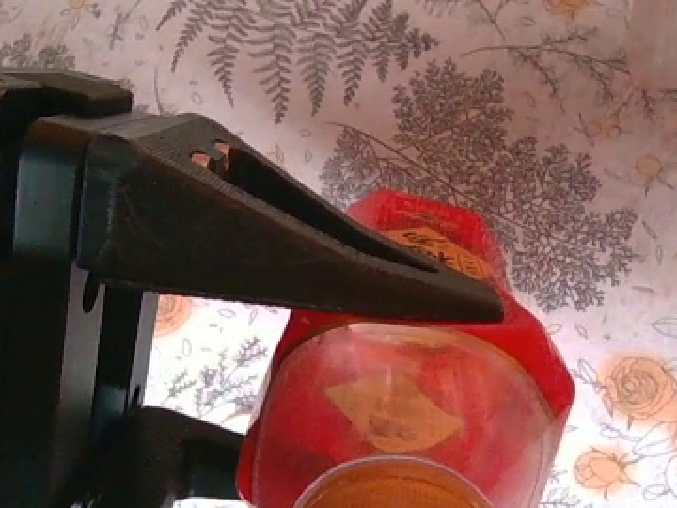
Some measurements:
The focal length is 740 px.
how far behind pixel x=525, y=480, depth-wise, is pixel x=504, y=46? Tell me briefly.
Close to 9.2 inches.

Does pixel x=294, y=446 appear closer to the camera than pixel x=527, y=119 in this picture? Reply YES or NO.
YES.

depth of pixel x=627, y=492
Tell me briefly.
The depth is 11.8 inches.

How far into the scene is pixel x=476, y=81, counting from the camera? Tell me briefly.
It's 14.2 inches away.

what is distance between pixel x=527, y=119 and pixel x=476, y=81
Tell me briefly.
roughly 1.3 inches

What's the z-distance of pixel x=565, y=324 from the camera? Tell me briefly.
Roughly 12.7 inches.

